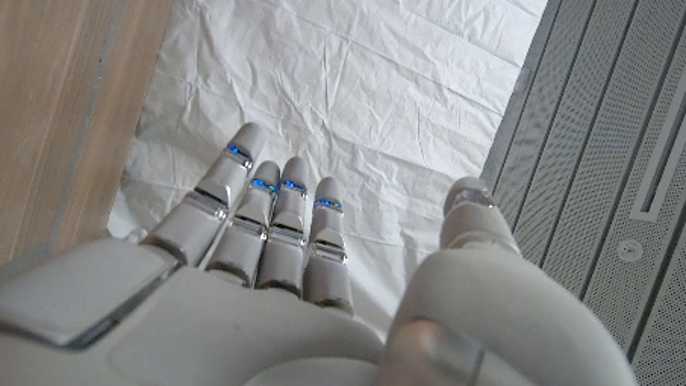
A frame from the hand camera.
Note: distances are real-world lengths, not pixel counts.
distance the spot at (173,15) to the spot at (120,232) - 42 cm
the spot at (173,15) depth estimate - 66 cm
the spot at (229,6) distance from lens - 70 cm
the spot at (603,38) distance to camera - 158 cm
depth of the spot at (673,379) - 102 cm
